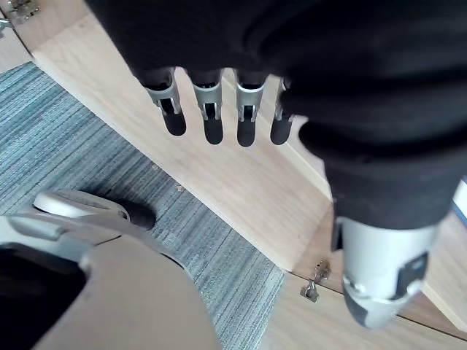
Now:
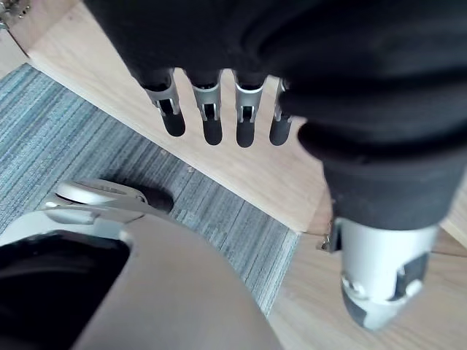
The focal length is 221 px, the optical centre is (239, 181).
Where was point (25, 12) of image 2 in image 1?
[32, 14]
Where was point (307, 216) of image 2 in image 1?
[295, 255]
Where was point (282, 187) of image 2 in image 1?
[272, 220]
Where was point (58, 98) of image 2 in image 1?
[57, 100]
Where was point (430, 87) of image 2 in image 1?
on the gripper
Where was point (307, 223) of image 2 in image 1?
[294, 263]
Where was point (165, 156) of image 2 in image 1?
[156, 171]
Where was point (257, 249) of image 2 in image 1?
[238, 282]
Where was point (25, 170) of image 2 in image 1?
[7, 167]
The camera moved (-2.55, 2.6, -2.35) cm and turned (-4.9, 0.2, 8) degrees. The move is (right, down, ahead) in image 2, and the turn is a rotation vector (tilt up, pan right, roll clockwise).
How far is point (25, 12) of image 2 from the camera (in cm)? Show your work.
In image 1: (32, 14)
Lens distortion: too large to triangulate
Estimated depth ≈ 40.3 cm
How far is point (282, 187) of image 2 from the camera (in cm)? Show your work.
In image 1: (272, 220)
Lens distortion: small
With the camera's turn undone = (272, 220) rotated by (4.9, -0.2, -8) degrees = (275, 196)
Parallax in y = 196 - 187 = 9 px, too small to triangulate
Estimated depth ≈ 67.0 cm
